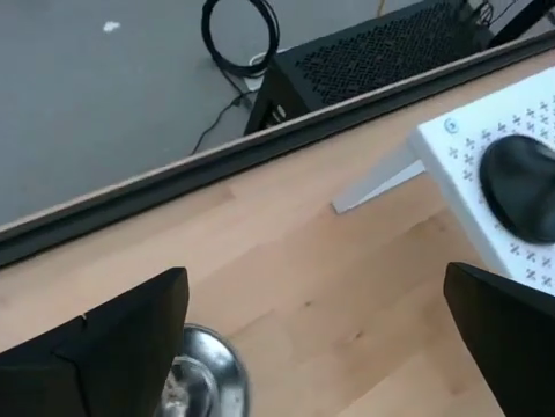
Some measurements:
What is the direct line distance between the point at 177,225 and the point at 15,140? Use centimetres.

107.4 centimeters

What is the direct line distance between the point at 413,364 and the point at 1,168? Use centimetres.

119.3 centimeters

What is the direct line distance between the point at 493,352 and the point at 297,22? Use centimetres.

168.8 centimeters

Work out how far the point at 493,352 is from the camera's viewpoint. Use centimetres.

8.6 centimeters

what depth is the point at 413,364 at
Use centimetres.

31.6 centimeters

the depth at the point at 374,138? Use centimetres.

38.2 centimeters

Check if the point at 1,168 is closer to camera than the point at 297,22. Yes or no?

yes

